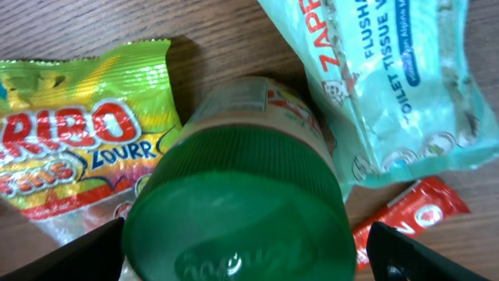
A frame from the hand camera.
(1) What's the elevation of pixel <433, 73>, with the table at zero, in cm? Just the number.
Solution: 3.2
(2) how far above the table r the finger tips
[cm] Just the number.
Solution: 6.3
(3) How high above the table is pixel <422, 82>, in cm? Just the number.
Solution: 3.3
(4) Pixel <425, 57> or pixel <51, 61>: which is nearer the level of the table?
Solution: pixel <51, 61>
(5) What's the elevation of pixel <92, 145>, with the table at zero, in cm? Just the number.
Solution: 2.7
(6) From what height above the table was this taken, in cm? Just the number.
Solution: 13.0
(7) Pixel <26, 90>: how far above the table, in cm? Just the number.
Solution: 2.0
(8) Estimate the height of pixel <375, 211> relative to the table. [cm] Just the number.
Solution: 0.0
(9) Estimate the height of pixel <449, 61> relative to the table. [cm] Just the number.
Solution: 3.0
